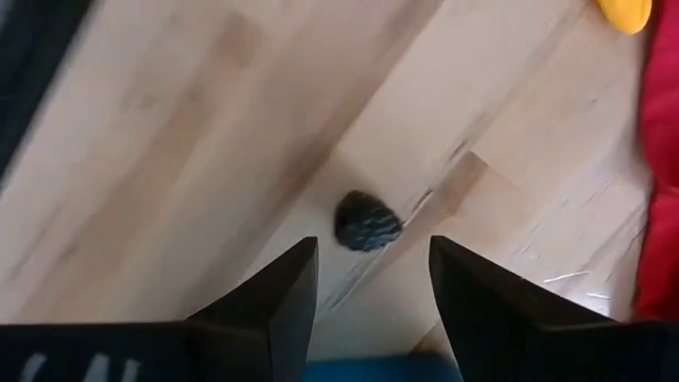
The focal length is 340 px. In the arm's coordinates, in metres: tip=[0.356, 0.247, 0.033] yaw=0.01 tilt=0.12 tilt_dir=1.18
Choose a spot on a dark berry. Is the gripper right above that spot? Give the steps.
Dark berry: pixel (368, 222)
Where the gripper would land: (372, 230)
Offset right in the picture: about -0.001 m
Offset up in the picture: about 0.003 m
Picture right, in the arm's axes = (cos(yaw), sin(yaw)) = (cos(0.01), sin(0.01)) = (1.000, 0.010)
Picture up, in the arm's axes = (-sin(yaw), cos(yaw)) = (-0.010, 1.000)
Move = offset right * picture right + offset up * picture up = -0.001 * (1.000, 0.010) + 0.003 * (-0.010, 1.000) = (-0.001, 0.003) m
Target = tip + move = (0.356, 0.247) + (-0.001, 0.003) = (0.355, 0.250) m
Length of the move = sqrt((-0.001)^2 + 0.003^2) = 0.003 m
Lined up (within 0.02 m)? 0.003 < 0.02, so yes
